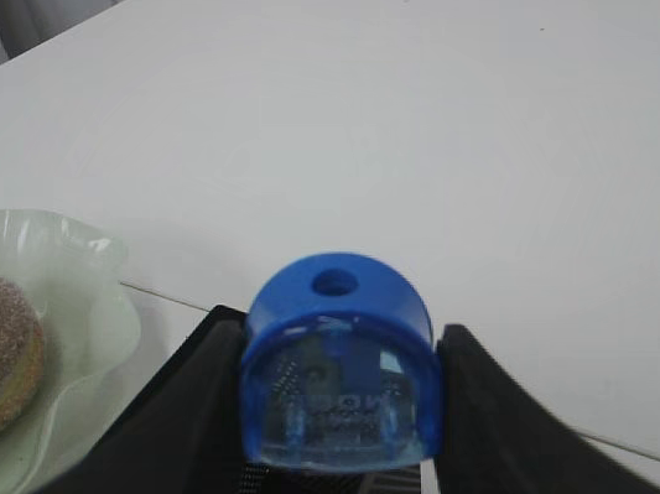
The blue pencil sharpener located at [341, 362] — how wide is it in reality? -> Approximately 3 centimetres.
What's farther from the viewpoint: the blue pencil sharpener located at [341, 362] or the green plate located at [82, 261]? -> the green plate
